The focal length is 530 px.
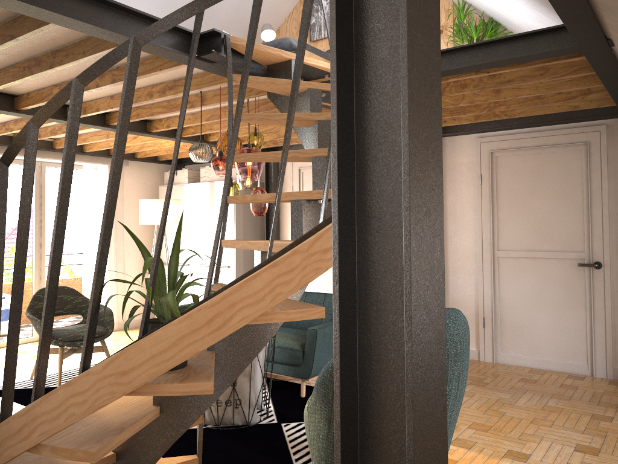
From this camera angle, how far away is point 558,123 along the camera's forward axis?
506 centimetres

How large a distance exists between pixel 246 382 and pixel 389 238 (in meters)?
3.13

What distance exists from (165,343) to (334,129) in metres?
1.18

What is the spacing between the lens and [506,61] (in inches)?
124

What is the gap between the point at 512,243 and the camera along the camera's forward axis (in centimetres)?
536

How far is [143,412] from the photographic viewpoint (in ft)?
7.12

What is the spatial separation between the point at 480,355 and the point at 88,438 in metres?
4.46

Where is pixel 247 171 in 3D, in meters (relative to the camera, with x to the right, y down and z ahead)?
(-0.47, -0.28, 4.02)

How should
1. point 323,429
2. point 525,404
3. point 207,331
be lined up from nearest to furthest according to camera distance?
point 207,331
point 323,429
point 525,404

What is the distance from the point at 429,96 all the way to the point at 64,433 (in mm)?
1840

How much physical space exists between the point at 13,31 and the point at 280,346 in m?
2.97

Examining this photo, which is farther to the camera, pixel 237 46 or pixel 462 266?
pixel 462 266

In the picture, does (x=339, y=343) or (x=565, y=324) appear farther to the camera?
(x=565, y=324)

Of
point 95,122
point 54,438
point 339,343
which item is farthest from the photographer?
point 95,122

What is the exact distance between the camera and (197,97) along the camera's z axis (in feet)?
14.3

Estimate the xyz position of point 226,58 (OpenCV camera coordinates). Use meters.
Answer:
(-0.46, -0.83, 2.97)

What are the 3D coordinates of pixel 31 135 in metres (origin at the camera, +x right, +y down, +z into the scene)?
(-1.03, -0.27, 1.97)

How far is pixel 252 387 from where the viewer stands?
12.4 feet

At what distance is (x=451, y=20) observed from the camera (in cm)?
574

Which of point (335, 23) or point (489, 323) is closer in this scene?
point (335, 23)

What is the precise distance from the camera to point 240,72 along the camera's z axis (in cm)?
331

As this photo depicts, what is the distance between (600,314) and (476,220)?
56.2 inches

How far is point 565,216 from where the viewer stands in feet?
16.7
